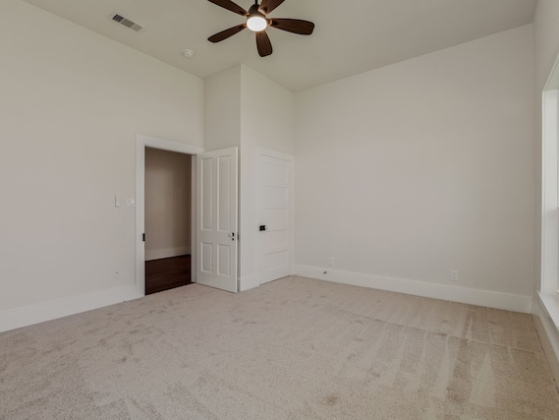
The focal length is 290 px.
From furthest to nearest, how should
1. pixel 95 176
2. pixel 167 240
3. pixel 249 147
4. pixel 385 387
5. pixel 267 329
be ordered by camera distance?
pixel 167 240 > pixel 249 147 > pixel 95 176 > pixel 267 329 > pixel 385 387

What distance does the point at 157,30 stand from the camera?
3452 mm

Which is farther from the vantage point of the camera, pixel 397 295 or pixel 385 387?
pixel 397 295

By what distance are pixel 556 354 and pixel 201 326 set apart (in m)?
2.93

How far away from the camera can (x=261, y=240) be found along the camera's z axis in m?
4.60

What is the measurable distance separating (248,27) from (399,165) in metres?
2.71

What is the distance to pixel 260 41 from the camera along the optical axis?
3039mm

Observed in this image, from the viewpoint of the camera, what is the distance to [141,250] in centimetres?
395

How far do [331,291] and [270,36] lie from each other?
138 inches

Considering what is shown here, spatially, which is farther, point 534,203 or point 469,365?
point 534,203

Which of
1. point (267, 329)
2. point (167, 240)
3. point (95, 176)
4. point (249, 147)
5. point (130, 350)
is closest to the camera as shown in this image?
point (130, 350)

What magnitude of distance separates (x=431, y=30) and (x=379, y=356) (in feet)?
11.9

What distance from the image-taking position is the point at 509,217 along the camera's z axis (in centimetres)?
339

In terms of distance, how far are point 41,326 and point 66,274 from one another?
55cm

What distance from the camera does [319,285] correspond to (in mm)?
4521

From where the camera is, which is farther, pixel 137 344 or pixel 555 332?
pixel 137 344

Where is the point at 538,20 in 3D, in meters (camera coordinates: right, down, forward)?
(2.64, -1.93, 2.93)

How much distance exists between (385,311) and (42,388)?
319 cm

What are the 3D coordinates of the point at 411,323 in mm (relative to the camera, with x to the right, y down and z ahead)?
(1391, 1195, 3036)

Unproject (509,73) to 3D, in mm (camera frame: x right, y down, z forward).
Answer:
(2712, -1612, 3391)

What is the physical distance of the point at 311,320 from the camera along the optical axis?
3120 millimetres

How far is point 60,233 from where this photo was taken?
322cm

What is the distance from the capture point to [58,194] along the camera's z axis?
3.20 meters
